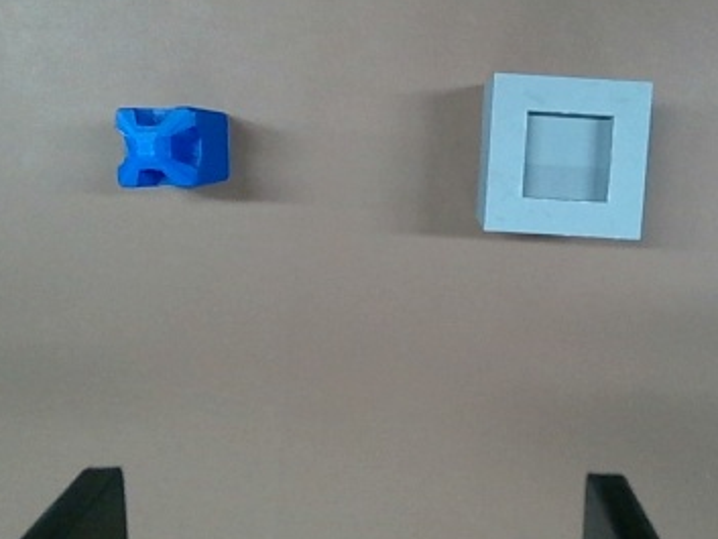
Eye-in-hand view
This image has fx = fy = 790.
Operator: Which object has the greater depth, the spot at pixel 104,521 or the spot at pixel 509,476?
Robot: the spot at pixel 509,476
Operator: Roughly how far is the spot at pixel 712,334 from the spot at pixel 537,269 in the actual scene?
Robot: about 12.9cm
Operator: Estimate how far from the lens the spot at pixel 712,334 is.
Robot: about 52.2cm
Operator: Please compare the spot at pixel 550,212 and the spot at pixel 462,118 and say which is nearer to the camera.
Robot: the spot at pixel 550,212
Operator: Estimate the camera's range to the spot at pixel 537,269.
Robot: about 52.3cm
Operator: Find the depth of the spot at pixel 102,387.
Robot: about 55.4cm
